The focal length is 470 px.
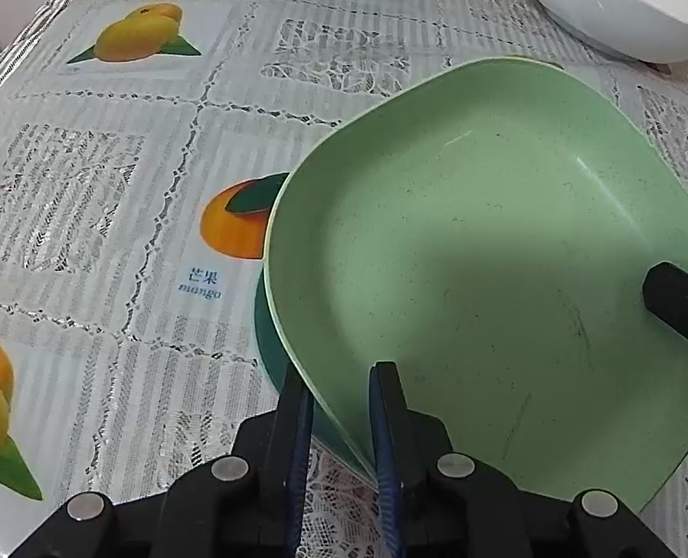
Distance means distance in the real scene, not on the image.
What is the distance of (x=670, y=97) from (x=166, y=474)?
0.40 metres

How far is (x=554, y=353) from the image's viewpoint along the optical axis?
0.14m

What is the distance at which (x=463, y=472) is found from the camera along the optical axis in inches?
3.03

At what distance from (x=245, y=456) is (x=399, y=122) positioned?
0.352 feet

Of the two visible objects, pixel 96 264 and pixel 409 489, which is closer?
pixel 409 489

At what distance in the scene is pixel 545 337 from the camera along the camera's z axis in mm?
143

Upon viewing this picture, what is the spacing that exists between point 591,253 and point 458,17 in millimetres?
222

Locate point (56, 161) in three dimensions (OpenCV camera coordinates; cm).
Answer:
(-14.3, -5.7, 19.7)

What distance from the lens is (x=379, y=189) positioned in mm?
146

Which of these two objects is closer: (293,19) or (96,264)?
(96,264)

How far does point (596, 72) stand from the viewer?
269 mm

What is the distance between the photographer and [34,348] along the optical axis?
0.512ft

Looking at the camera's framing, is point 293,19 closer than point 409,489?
No

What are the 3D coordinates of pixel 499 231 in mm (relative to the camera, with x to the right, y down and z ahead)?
(51, -15, 150)

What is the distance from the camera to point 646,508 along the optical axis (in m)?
0.15

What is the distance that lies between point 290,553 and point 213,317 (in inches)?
4.57

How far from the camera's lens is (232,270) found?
0.18 metres
